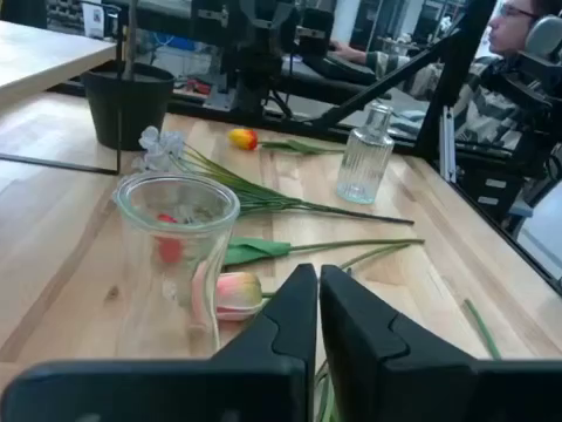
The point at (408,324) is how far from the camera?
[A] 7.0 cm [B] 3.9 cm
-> [A]
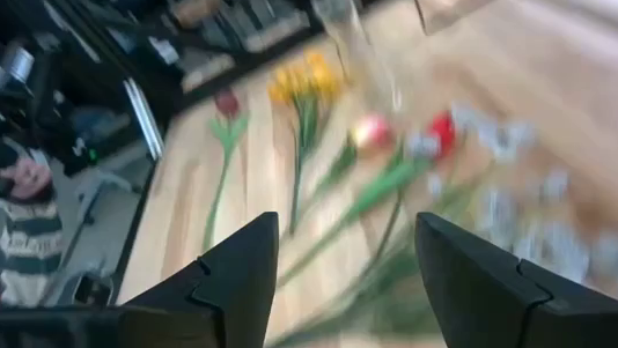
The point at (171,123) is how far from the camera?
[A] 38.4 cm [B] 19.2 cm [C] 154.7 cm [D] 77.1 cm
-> [D]
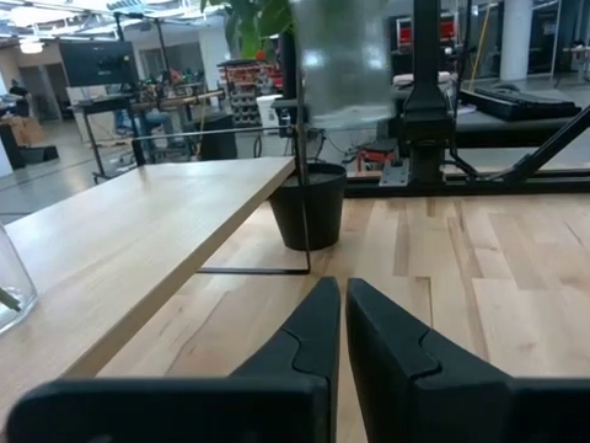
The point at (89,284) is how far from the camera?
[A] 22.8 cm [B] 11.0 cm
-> [A]
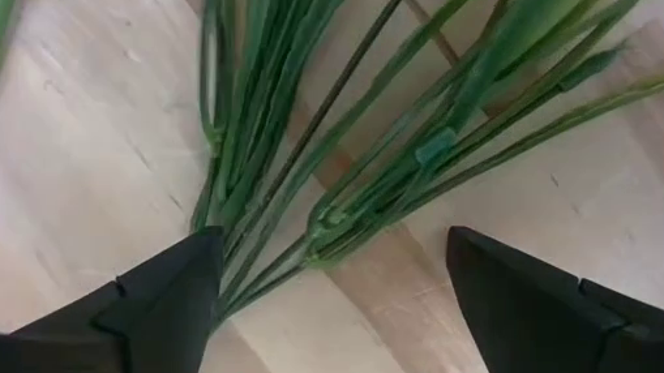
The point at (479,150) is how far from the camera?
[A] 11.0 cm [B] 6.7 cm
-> [A]
